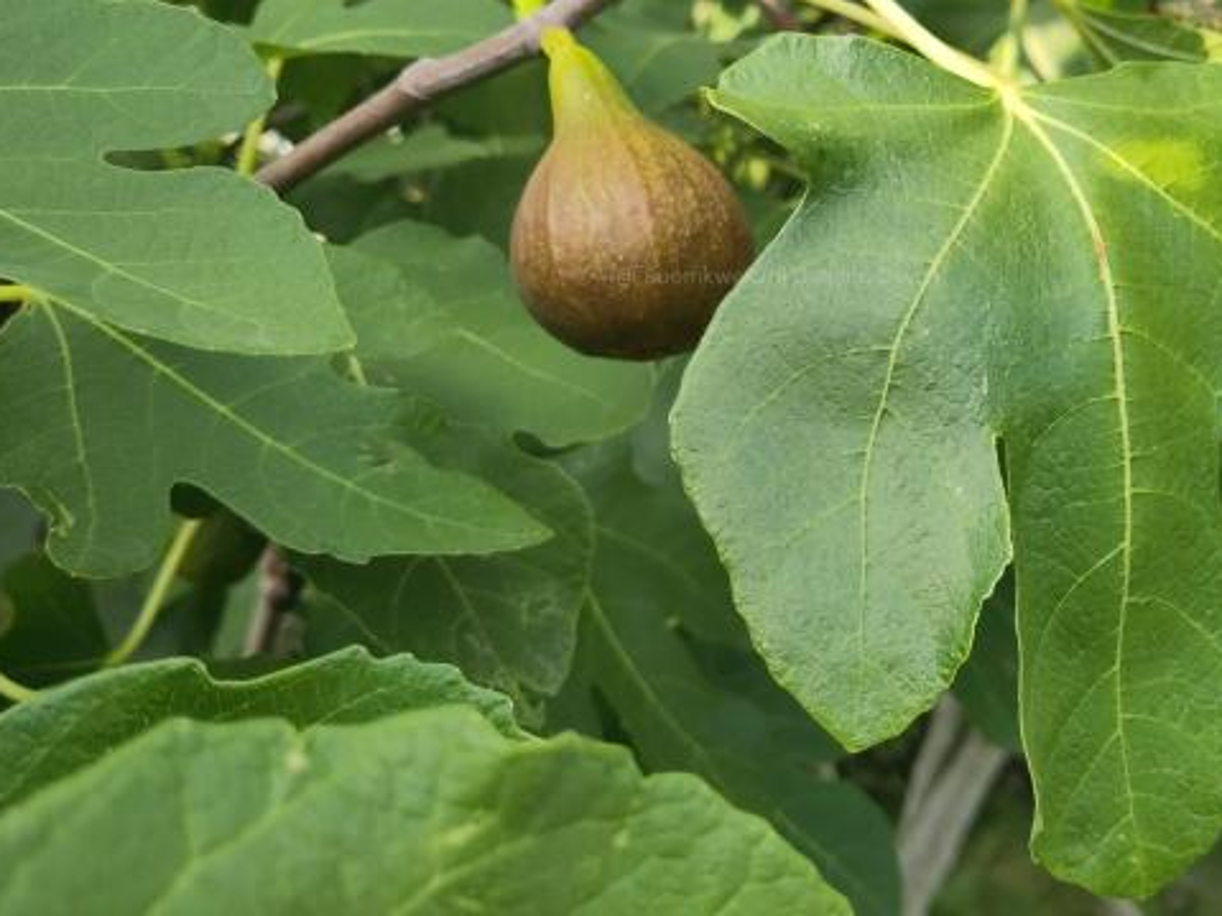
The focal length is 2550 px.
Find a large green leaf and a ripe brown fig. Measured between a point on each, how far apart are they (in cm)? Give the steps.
Large green leaf: at (1049, 381), depth: about 45.6 cm
Ripe brown fig: at (621, 223), depth: about 47.1 cm
Offset across the image: about 8.3 cm
Depth offset = 47.1 - 45.6 = 1.5 cm
Total distance = sqrt(offset across the image^2 + depth offset^2) = sqrt(8.3^2 + 1.5^2) = 8.4 cm
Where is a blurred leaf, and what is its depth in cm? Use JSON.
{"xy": [213, 447], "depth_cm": 47.7}
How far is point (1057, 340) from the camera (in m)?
0.459
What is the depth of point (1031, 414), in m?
0.454
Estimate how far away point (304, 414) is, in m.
0.480
